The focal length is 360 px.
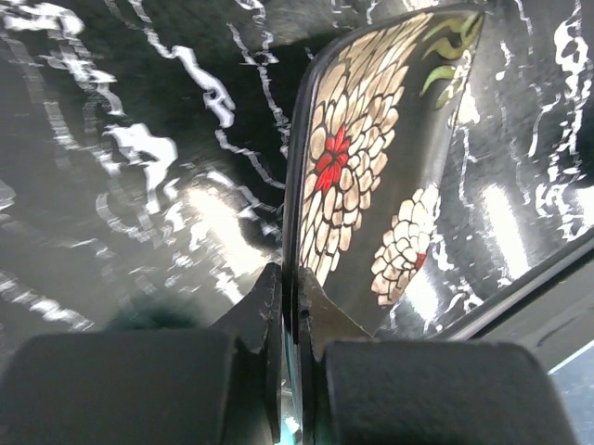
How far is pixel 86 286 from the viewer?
244 mm

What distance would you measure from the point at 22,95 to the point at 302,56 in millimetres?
159

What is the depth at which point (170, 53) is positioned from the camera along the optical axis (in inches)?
8.11

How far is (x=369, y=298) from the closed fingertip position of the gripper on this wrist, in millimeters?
107

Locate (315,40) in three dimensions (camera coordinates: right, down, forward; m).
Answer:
(0.010, -0.116, 0.224)

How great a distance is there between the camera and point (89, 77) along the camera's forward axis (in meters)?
0.200

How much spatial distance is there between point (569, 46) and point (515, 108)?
5.8 cm

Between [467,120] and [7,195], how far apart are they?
0.313m

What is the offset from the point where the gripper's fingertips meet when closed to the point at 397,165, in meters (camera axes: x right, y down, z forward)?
(0.057, -0.053, 0.052)

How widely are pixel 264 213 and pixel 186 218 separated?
0.054 m

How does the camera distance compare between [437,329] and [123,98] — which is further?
[437,329]

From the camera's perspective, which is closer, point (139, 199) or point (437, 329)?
point (139, 199)

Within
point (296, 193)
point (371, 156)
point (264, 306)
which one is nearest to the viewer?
point (264, 306)

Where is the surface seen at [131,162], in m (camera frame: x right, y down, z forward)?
(-0.103, -0.039, 0.222)

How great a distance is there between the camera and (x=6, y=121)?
197 millimetres

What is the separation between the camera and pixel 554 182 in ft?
1.056

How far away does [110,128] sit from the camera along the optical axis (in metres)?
0.212

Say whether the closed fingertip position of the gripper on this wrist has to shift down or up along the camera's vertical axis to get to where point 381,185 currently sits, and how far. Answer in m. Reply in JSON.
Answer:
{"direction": "up", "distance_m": 0.041}

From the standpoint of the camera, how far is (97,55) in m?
0.197

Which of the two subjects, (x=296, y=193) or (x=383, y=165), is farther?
(x=383, y=165)

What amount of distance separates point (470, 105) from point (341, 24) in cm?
11.7

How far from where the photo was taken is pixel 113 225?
23.4cm

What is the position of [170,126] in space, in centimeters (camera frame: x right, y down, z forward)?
(-7.8, -6.1, 22.1)

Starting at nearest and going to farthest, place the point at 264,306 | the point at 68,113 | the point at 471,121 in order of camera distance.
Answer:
the point at 264,306 → the point at 68,113 → the point at 471,121

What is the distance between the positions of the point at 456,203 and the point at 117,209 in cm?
25.8

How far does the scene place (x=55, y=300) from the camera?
0.242m

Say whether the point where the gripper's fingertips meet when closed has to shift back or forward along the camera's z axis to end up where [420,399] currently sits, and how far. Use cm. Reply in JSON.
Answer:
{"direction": "back", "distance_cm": 11.4}
